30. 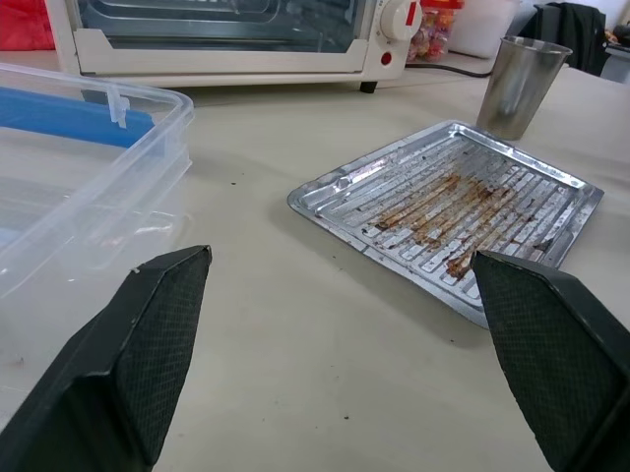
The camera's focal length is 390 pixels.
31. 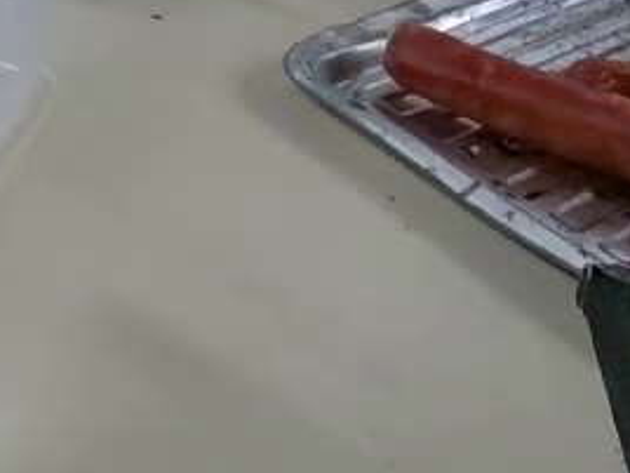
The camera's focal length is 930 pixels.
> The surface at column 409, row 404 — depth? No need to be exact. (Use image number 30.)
149 millimeters
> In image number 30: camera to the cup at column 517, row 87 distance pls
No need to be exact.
363 millimeters
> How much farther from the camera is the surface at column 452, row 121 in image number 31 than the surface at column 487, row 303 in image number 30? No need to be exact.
145 millimeters
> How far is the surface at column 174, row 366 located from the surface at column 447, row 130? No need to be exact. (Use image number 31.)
109 millimeters
